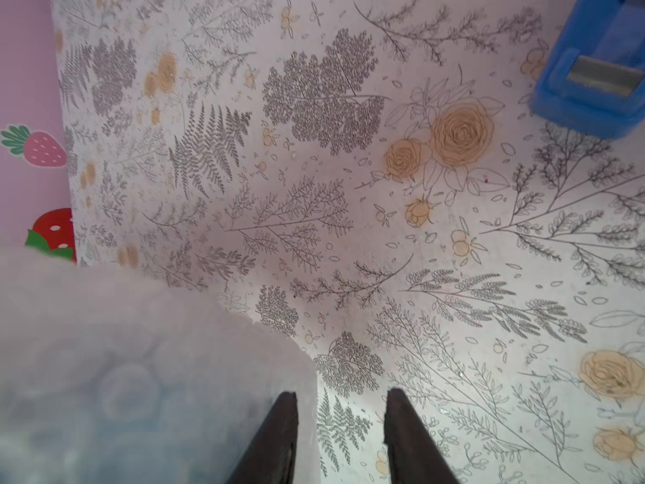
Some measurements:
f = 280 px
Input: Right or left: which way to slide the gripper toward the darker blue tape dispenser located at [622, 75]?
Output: right
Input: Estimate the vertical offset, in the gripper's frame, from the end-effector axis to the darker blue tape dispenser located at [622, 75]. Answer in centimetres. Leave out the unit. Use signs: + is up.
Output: 9.5
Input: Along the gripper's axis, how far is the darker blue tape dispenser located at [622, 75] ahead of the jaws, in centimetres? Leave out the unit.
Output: 7.4
